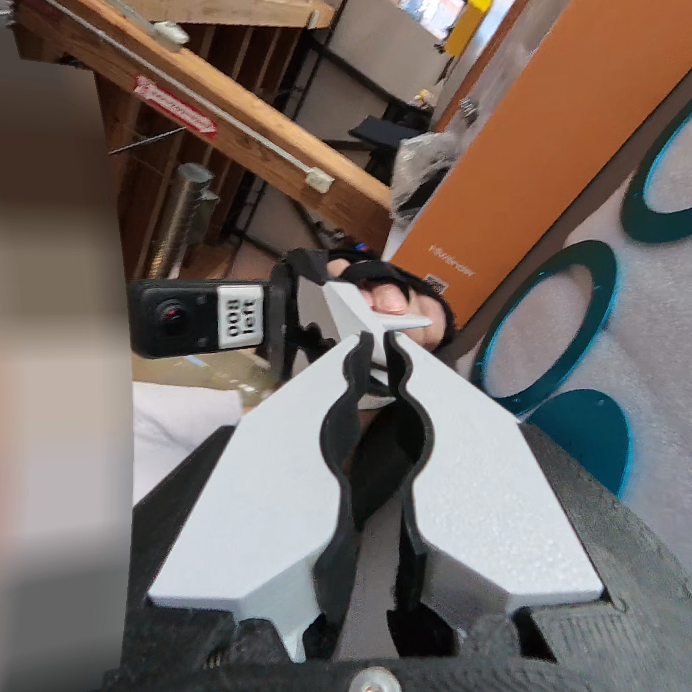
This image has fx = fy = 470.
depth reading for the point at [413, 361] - 11.3 centimetres
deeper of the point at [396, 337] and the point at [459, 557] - The point at [396, 337]
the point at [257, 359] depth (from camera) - 116.5 centimetres
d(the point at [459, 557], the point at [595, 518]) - 2.4 centimetres
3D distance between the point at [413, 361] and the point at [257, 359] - 107.6 centimetres
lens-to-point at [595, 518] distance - 7.0 centimetres
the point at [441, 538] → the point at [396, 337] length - 6.6 centimetres
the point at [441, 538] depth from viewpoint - 6.9 centimetres
